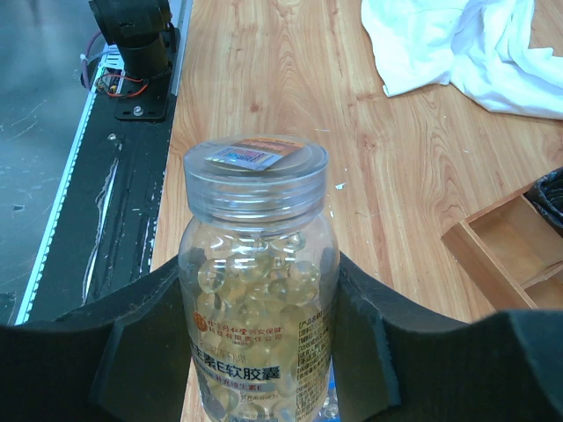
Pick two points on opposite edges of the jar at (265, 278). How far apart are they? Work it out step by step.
Actual span ~ 4.4 cm
Edge pixels: (180, 278), (336, 278)
Apparent span = 336 - 180 = 156 px
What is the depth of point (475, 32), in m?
0.533
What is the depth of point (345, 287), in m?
0.099
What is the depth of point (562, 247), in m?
0.366
